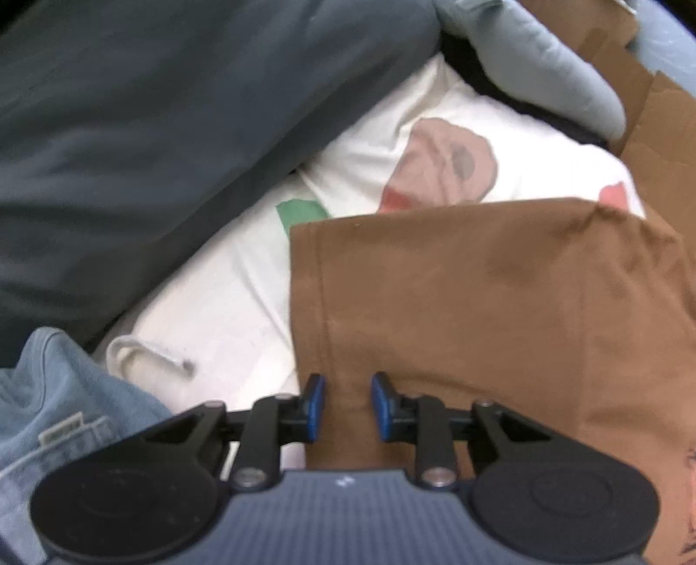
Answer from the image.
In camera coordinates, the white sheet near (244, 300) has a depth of 185 mm.
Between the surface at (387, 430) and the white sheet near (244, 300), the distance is 122 mm.
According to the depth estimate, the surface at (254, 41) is 137 mm from the camera.
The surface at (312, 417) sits 96 mm from the camera.
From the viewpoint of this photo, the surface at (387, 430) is 97 mm away.
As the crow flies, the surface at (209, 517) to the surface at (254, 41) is 215 mm.
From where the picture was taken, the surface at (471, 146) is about 206 mm away.
